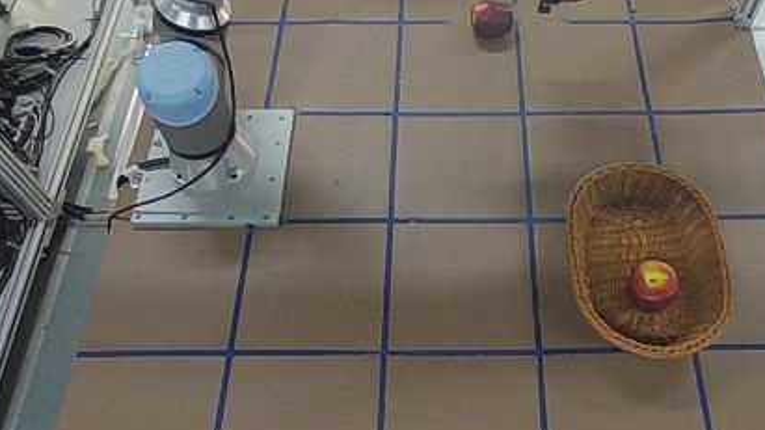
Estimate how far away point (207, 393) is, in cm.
103.2
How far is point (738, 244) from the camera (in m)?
1.151
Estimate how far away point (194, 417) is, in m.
1.011
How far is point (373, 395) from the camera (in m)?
1.029
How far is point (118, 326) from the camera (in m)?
1.085
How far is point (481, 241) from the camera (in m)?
1.160
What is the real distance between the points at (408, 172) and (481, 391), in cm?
42.4
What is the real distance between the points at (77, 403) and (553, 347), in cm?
72.2
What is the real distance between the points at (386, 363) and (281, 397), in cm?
16.2
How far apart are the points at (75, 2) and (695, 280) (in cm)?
237.0
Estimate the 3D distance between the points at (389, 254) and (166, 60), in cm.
45.2
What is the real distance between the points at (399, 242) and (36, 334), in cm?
139.1
